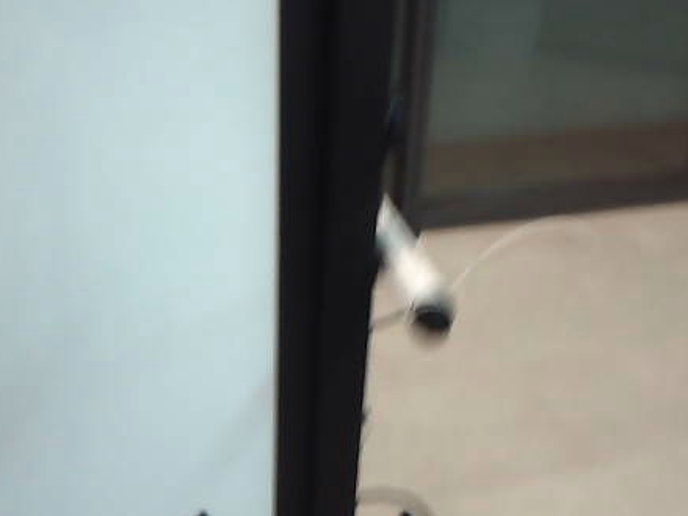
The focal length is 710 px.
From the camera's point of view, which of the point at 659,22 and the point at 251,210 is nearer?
the point at 251,210

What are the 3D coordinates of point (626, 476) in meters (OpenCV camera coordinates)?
(0.527, 0.407, 1.323)

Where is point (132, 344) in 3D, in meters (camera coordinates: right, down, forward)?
(-0.082, 0.033, 0.283)

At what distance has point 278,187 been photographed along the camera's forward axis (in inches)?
10.47

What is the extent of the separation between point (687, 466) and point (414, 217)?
0.989 metres

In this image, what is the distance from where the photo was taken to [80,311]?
27.0 centimetres

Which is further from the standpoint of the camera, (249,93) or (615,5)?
(615,5)

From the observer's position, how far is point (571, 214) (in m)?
2.225

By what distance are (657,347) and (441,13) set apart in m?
0.971

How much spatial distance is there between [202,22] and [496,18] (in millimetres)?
1738

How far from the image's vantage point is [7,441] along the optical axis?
0.945 ft

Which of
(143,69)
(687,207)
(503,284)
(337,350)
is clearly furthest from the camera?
(687,207)

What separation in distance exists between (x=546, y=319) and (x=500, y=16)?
786mm

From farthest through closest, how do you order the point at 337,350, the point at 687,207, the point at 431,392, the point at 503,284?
the point at 687,207 → the point at 503,284 → the point at 431,392 → the point at 337,350

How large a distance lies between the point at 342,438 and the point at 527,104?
5.979 feet

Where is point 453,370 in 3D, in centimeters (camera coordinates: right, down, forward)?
(24.4, 25.1, 157.6)

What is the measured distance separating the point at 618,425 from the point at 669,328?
42.2cm

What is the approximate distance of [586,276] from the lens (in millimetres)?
1937

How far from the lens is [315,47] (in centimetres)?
23.7

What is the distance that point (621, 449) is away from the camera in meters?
1.384

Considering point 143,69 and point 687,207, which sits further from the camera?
point 687,207

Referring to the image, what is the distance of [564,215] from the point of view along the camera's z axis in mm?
2231

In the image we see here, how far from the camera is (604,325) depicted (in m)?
1.747
